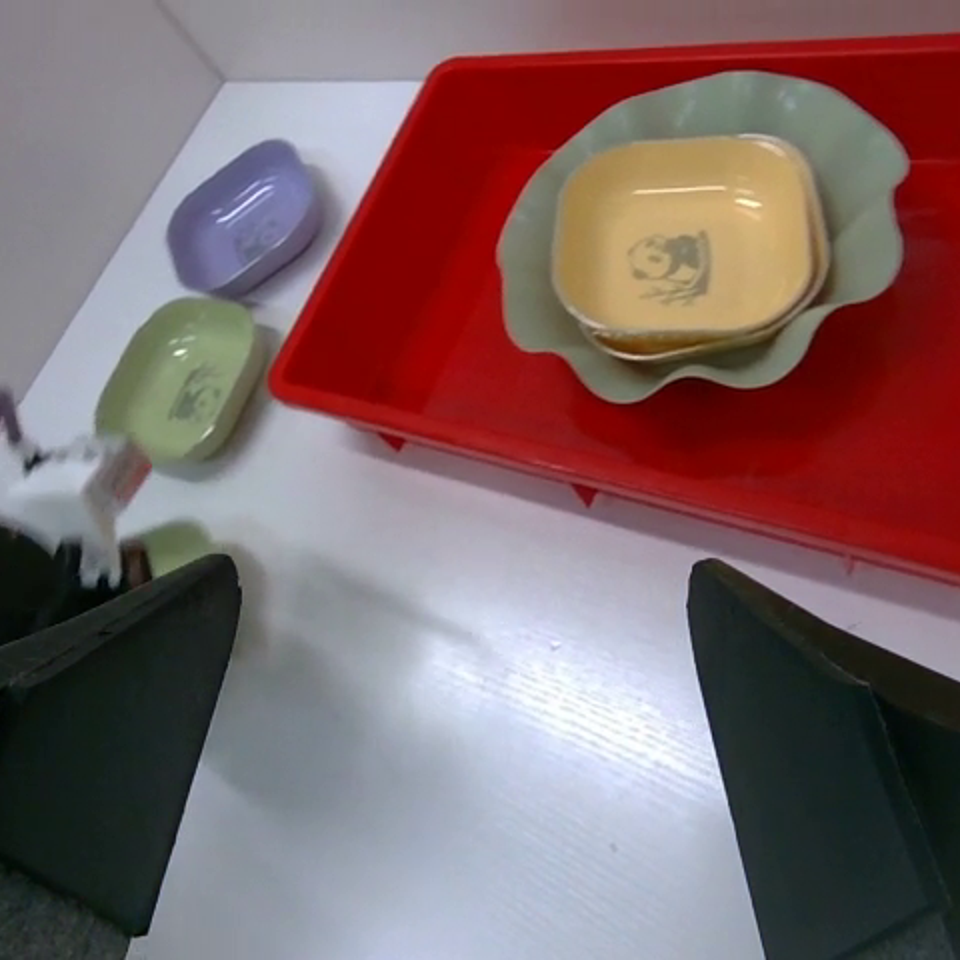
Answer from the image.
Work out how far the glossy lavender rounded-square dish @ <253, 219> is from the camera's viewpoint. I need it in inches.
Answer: 28.1 inches
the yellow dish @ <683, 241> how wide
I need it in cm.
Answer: 14.6 centimetres
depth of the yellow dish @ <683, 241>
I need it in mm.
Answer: 481 millimetres
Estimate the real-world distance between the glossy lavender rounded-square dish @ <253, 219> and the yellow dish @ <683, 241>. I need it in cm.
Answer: 41.8 centimetres
